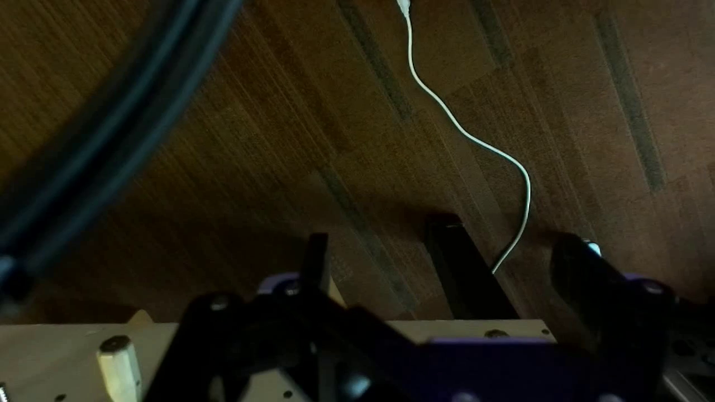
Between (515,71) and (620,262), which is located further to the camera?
(620,262)

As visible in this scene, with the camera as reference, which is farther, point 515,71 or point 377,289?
point 377,289

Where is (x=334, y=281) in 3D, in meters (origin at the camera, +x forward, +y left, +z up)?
(1.413, 0.091, -0.276)

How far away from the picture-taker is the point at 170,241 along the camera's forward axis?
1.333 metres

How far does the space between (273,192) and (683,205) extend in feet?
4.464

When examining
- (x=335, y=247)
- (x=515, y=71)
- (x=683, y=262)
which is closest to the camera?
(x=515, y=71)

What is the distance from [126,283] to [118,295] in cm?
6.4

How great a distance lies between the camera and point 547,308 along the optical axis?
151.4cm

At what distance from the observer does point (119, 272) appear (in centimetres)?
137.0

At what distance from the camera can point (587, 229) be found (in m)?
1.395

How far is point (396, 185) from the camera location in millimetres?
1301

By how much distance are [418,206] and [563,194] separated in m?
0.477

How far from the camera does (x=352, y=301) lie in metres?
1.446

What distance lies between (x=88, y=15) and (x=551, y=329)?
1800 mm

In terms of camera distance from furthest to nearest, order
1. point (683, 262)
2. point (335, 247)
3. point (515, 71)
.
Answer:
point (683, 262) → point (335, 247) → point (515, 71)

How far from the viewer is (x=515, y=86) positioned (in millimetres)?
1207

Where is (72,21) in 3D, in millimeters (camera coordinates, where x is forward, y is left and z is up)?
(1085, 761, 477)

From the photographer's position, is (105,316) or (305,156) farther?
(105,316)

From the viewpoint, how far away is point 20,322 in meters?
1.444

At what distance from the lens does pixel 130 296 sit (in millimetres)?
1406

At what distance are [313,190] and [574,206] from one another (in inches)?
33.99

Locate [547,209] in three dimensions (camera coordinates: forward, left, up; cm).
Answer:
(135.9, -61.8, -2.5)

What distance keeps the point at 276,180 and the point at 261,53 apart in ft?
1.212
